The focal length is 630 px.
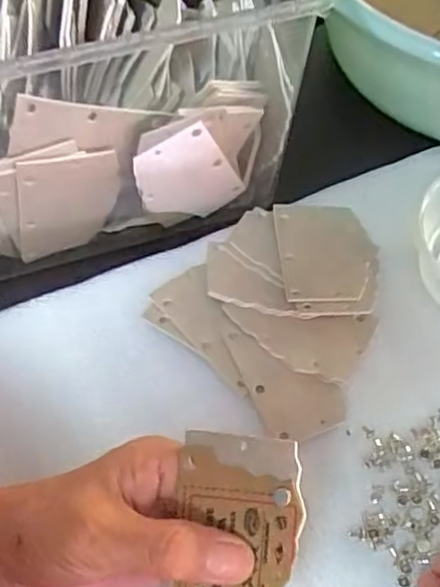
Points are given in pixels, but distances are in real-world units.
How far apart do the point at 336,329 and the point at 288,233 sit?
0.07 metres

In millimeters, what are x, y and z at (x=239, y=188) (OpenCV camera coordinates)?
(14, -63, 426)

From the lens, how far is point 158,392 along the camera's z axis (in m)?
0.36

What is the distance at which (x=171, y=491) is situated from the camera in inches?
10.04

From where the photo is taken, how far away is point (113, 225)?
0.43m

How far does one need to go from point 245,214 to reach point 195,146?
0.221 feet

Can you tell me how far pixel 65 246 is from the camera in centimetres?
41.7

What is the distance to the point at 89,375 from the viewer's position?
36.7 centimetres

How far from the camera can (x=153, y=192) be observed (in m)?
0.39

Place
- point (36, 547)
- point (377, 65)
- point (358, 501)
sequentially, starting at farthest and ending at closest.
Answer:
point (377, 65), point (358, 501), point (36, 547)

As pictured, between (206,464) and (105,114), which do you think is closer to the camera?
(206,464)

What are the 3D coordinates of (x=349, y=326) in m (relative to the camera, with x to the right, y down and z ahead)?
(0.076, 0.020, 0.363)

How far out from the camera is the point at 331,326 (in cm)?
36.3

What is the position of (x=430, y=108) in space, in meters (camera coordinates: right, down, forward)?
(0.143, -0.121, 0.444)

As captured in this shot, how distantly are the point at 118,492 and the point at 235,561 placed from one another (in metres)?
0.06

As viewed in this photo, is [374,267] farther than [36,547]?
Yes

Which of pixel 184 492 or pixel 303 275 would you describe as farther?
pixel 303 275

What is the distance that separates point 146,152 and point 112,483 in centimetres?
18.4

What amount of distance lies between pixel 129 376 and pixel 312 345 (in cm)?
10.6

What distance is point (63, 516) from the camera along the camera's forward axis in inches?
9.38

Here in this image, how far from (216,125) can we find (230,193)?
0.07 m

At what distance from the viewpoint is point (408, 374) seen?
34.9 cm

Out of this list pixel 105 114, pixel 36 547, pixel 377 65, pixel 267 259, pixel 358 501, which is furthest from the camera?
pixel 377 65
